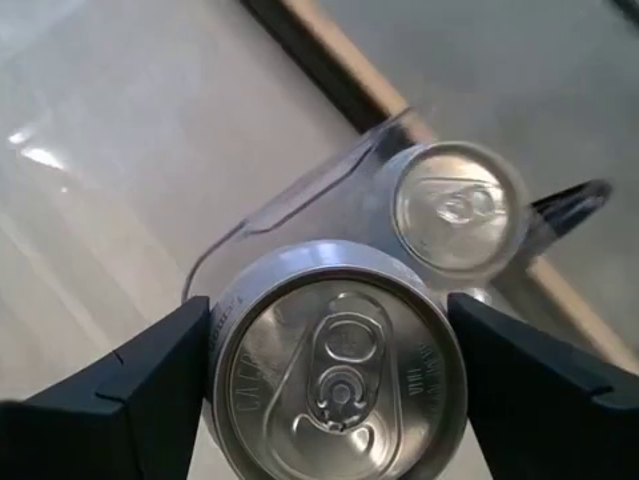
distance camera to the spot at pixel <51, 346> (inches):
10.4
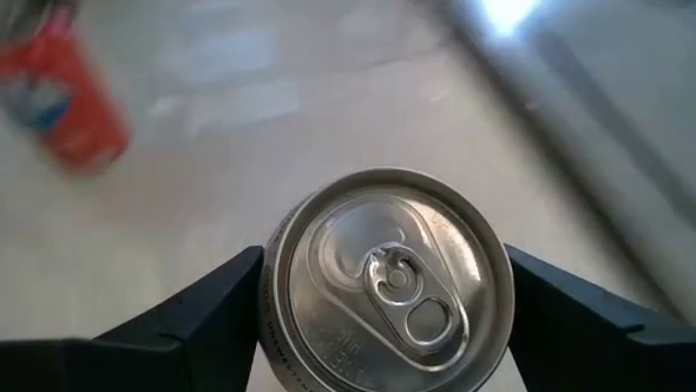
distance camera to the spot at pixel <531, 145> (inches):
15.0
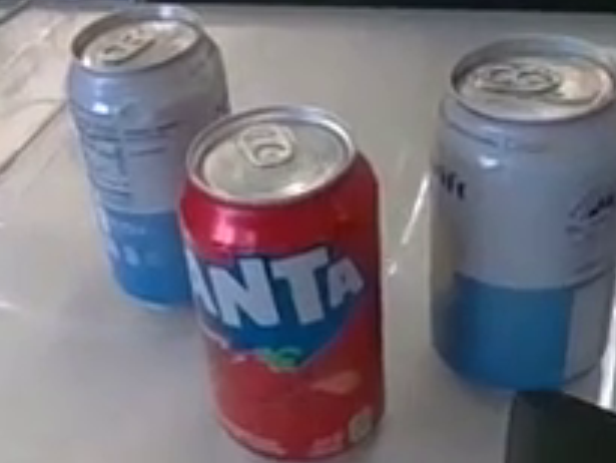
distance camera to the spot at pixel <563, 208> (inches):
13.2
